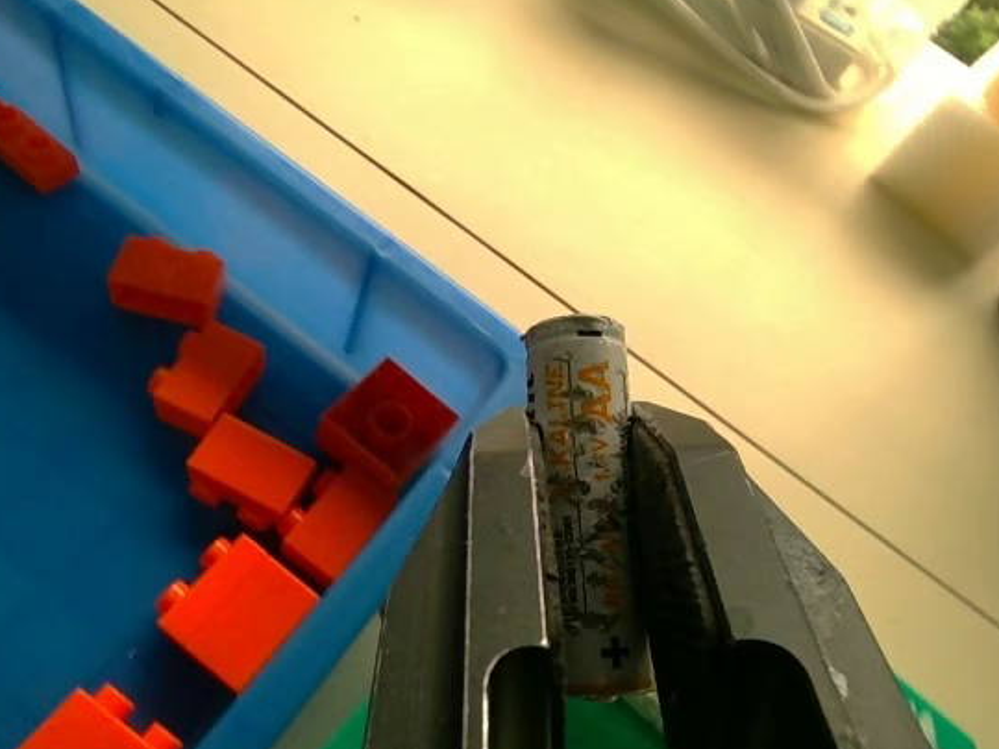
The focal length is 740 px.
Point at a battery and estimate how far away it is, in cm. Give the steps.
Pixel: (576, 354)
Endpoints: (572, 317), (602, 698)
Span in the image = sqrt((602 - 572)^2 + (698 - 317)^2) = 382 px
Physical span ≈ 4.8 cm
Distance from the camera = focal length * physical span / span in the image = 740 * 4.8 / 382 = 9.3 cm
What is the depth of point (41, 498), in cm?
19.8
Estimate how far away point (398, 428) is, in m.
0.219
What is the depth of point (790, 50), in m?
0.386
